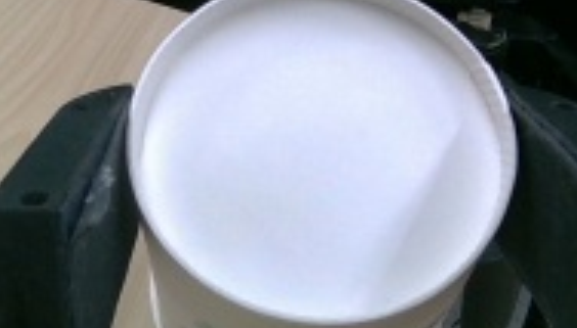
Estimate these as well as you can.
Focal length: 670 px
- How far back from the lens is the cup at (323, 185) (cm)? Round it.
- The cup at (323, 185) sits about 9cm away.
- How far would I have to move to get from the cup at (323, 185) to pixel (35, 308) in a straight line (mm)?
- Close to 37mm.
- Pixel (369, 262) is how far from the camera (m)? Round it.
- That's 0.08m.
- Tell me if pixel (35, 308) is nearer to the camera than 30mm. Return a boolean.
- False
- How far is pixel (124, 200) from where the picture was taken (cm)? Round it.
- Estimated at 9cm.
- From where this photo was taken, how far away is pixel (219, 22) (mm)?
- Pixel (219, 22) sits about 89mm away.
